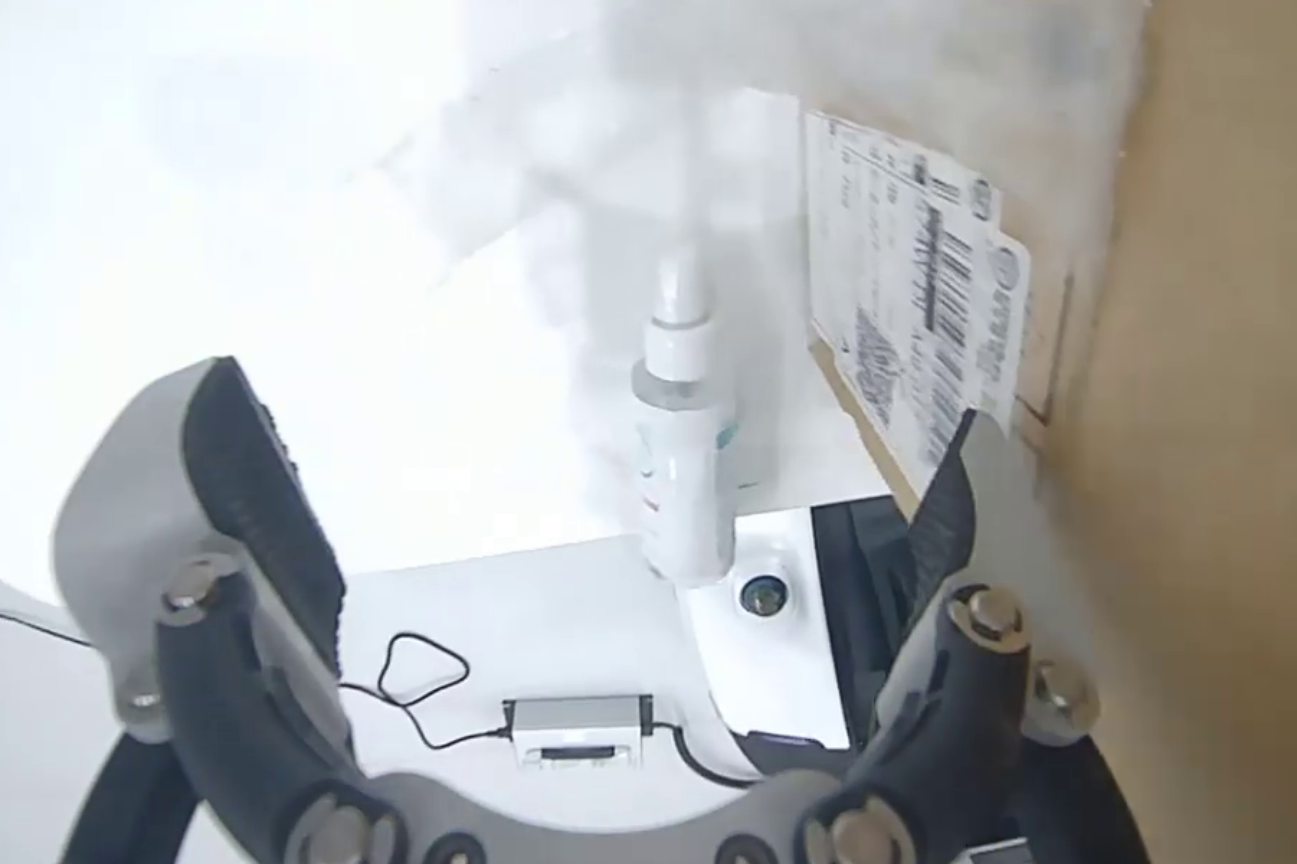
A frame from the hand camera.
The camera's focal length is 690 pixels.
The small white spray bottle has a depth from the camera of 0.254 m.
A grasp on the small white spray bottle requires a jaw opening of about 0.037 m.
